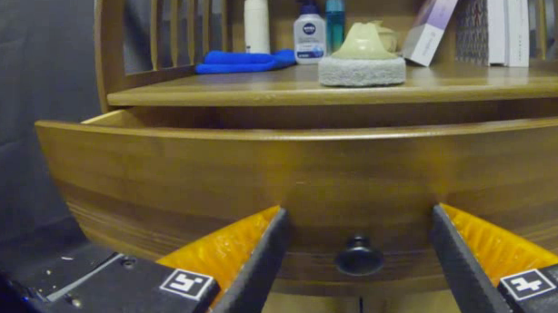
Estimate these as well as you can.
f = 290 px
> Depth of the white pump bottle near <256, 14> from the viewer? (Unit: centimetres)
45.1
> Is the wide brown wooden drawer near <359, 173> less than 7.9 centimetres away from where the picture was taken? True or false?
False.
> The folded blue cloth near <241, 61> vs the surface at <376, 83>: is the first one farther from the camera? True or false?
True.
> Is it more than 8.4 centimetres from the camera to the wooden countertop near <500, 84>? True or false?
True.
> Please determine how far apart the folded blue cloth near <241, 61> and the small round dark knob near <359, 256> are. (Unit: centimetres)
37.5
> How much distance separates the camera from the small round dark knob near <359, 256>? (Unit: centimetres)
14.4
